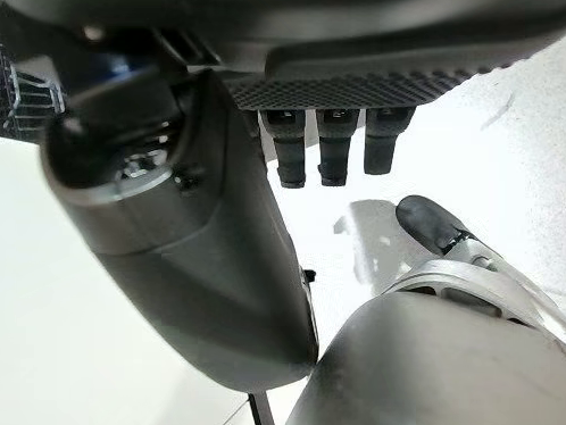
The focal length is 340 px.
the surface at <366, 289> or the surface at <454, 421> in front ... the surface at <454, 421>
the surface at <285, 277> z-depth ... 6.9 cm
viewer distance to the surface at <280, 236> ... 6.7 cm
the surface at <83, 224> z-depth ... 5.3 cm
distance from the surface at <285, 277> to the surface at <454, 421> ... 3.8 cm
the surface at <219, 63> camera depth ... 5.7 cm
